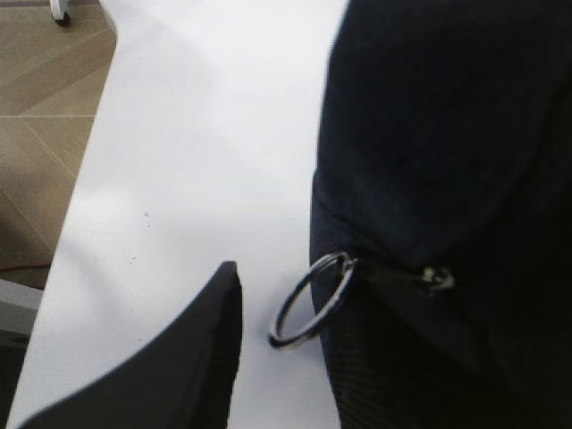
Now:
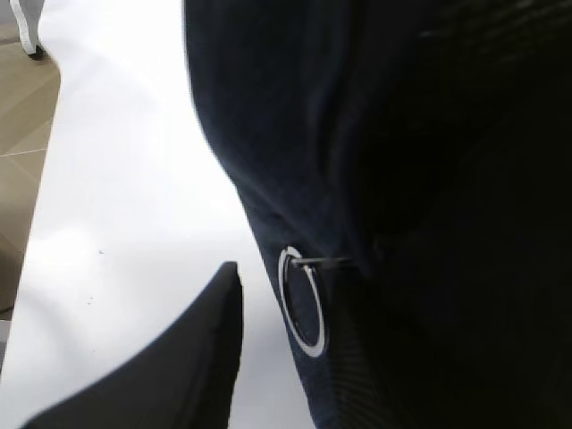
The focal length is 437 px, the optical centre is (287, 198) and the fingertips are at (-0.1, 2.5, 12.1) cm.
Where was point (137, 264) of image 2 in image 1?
[182, 232]
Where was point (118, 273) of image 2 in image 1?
[162, 238]
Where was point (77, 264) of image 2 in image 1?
[121, 223]
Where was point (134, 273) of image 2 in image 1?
[178, 240]
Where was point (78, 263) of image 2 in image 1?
[122, 222]
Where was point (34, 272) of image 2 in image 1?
[77, 226]
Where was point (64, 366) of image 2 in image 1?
[101, 321]
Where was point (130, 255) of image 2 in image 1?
[176, 221]
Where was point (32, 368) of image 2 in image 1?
[69, 320]
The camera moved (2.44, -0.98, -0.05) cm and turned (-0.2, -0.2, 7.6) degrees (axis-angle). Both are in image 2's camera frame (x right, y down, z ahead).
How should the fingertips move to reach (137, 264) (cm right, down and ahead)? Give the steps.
Same point in image 1: (182, 232)
Lens distortion: small
Corrected for the turn = (182, 232) rotated by (0.2, 0.2, -7.6) degrees = (189, 244)
Disparity in x = 189 - 137 = 52 px
Pixels from centre = 189 - 287 = -98 px
Depth = (focal length * move right - pixels from centre * move ahead) / disparity = (437 * 2.44 - (-98) * (-0.05)) / 52 = (1066.28 - 4.9) / 52 = 1061.38 / 52 = 20.4 cm
Right of the camera = (x - centre x) * depth / focal length = (137 - 287) * 20.4 / 437 = -7.0 cm
Down from the camera = (y - centre y) * depth / focal length = (264 - 198) * 20.4 / 437 = 3.1 cm
Offset = (right, down, depth) - fingertips = (-7.0, 3.1, 20.4) - (-0.1, 2.5, 12.1) = (-6.9, 0.6, 8.3) cm
Between the fingers? no
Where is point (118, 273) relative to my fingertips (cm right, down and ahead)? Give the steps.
Same point in image 1: (162, 238)
Lens distortion: small
Corrected for the turn = (162, 238) rotated by (0.2, 0.2, -7.6) degrees = (170, 252)
Disparity in x = 170 - 118 = 52 px
Pixels from centre = 170 - 287 = -117 px
Depth = (focal length * move right - pixels from centre * move ahead) / disparity = (437 * 2.44 - (-117) * (-0.05)) / 52 = (1066.28 - 5.85) / 52 = 1060.43 / 52 = 20.4 cm
Right of the camera = (x - centre x) * depth / focal length = (118 - 287) * 20.4 / 437 = -7.9 cm
Down from the camera = (y - centre y) * depth / focal length = (273 - 198) * 20.4 / 437 = 3.5 cm
Offset = (right, down, depth) - fingertips = (-7.9, 3.5, 20.4) - (-0.1, 2.5, 12.1) = (-7.8, 1.0, 8.3) cm
Between the fingers? no
